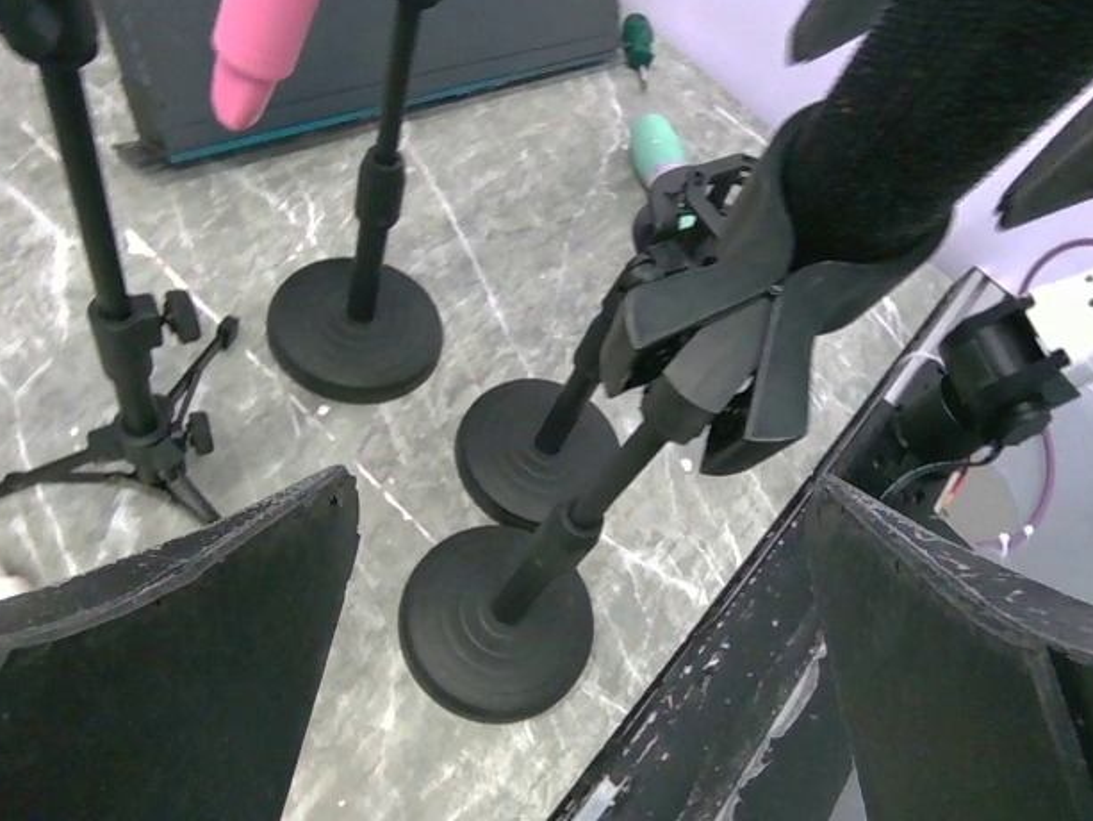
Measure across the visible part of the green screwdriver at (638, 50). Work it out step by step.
Actual size ≈ 6.5 cm
Opposite edges: (638, 15), (638, 79)
Size in the image = 79 − 15 = 64 px
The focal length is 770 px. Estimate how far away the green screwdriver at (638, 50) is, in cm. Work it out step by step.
Depth = focal length × actual size / size in the image = 770 × 6.5 / 64 = 78.2 cm
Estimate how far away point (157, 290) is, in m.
0.471
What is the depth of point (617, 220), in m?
0.661
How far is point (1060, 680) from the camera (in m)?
0.066
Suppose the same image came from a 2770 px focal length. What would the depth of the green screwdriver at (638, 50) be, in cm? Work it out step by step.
Depth = focal length × actual size / size in the image = 2770 × 6.5 / 64 = 281.3 cm
